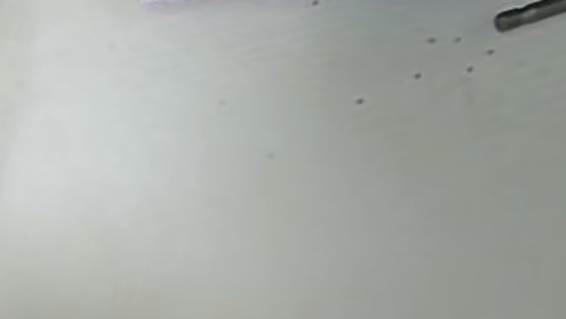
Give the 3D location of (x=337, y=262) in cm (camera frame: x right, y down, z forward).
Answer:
(1.6, 3.0, 28.5)

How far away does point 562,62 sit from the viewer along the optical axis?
0.329 metres

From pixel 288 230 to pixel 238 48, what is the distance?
70 mm

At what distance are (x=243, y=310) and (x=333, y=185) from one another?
50mm

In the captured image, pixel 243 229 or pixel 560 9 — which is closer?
pixel 243 229

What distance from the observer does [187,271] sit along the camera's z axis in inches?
11.01

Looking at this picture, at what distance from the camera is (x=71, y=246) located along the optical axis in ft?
0.930

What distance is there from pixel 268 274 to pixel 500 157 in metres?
0.083

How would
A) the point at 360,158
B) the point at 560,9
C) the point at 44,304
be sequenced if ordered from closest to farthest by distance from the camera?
the point at 44,304 → the point at 360,158 → the point at 560,9

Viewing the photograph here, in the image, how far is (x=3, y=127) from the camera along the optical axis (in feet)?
1.001

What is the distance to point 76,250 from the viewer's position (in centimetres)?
28.3

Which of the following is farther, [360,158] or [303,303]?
[360,158]

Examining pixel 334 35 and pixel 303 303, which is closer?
pixel 303 303

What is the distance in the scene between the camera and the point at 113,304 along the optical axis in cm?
27.3

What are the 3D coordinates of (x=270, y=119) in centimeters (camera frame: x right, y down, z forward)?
(-0.4, -1.2, 31.0)

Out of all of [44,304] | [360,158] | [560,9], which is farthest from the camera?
[560,9]

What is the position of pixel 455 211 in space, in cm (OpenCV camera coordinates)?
(5.2, 1.6, 29.7)

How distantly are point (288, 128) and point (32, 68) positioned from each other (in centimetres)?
8.5

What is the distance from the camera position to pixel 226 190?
0.295m

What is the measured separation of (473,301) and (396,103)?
0.071 m

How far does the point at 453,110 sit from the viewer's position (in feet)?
1.039

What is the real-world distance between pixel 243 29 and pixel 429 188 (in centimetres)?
8.3

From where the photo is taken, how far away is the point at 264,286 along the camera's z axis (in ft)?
0.914
